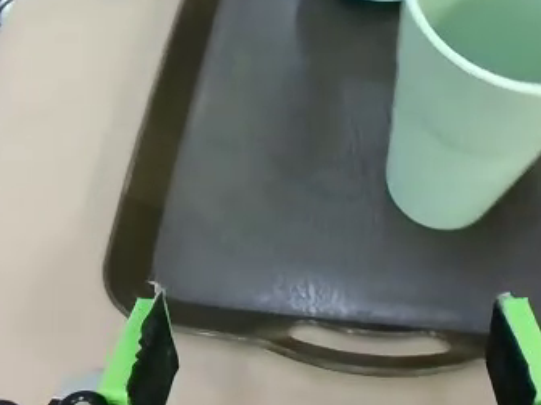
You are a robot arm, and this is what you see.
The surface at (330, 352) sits 30.2 cm from the camera.
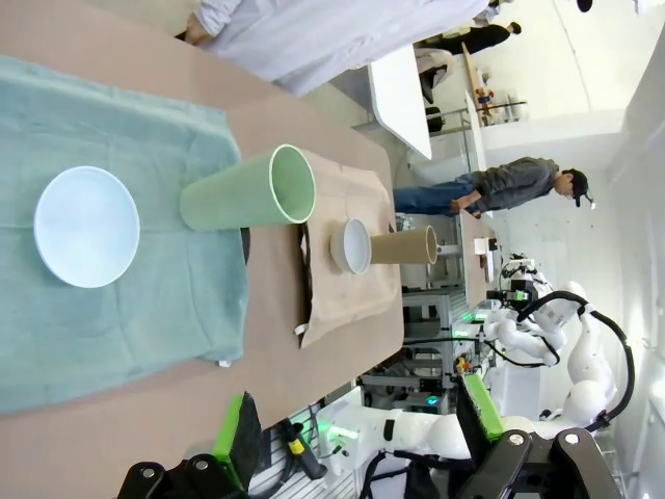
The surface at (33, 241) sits 29.5 cm from the camera.
